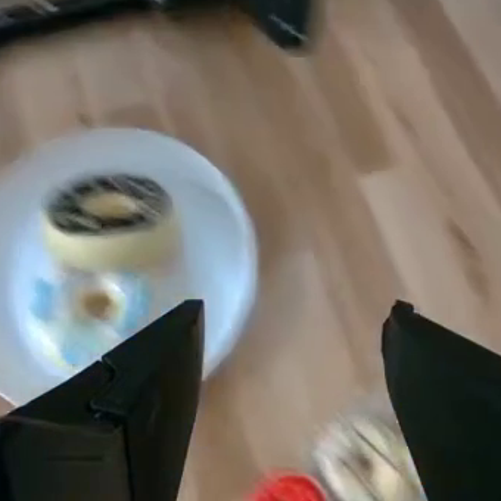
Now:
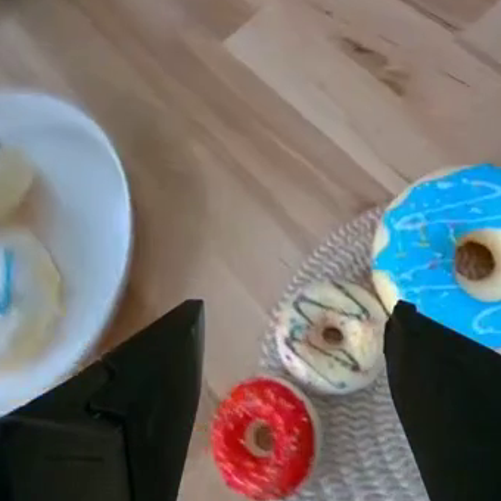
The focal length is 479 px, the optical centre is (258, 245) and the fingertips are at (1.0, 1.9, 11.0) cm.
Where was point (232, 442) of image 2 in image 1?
out of view
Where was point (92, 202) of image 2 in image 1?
[214, 265]
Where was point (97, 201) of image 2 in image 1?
[219, 266]
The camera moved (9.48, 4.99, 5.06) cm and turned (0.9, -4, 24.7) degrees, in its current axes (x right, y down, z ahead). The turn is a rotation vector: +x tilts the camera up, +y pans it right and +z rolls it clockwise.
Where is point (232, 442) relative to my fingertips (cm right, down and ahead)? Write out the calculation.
In image 1: out of view, so can't triangulate
Depth ≈ 19.7 cm
Right of the camera = (x - centre x) · depth / focal length = (232 - 258) · 19.7 / 479 = -1.1 cm
Down from the camera = (y - centre y) · depth / focal length = (442 - 245) · 19.7 / 479 = 8.1 cm
Offset = (right, down, depth) - fingertips = (-1.1, 8.1, 19.7) - (1.0, 1.9, 11.0) = (-2.1, 6.2, 8.7) cm
Between the fingers? no
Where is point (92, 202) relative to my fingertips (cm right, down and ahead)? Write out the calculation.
In image 1: (214, 265)
Lens distortion: small
With the camera's turn undone = (214, 265) rotated by (-0.9, 4, -24.7) degrees = (260, 282)
Parallax in x = 260 - 92 = 168 px
Pixels from centre = 260 - 258 = 2 px
Depth = (focal length · move right - pixels from centre · move ahead) / parallax = (479 · 9.48 - 2 · 5.06) / 168 = (4540.92 - 10.12) / 168 = 4530.8 / 168 = 27.0 cm
Right of the camera = (x - centre x) · depth / focal length = (92 - 258) · 27.0 / 479 = -9.4 cm
Down from the camera = (y - centre y) · depth / focal length = (202 - 245) · 27.0 / 479 = -2.4 cm
Offset = (right, down, depth) - fingertips = (-9.4, -2.4, 27.0) - (1.0, 1.9, 11.0) = (-10.4, -4.3, 16.0) cm
Between the fingers? no
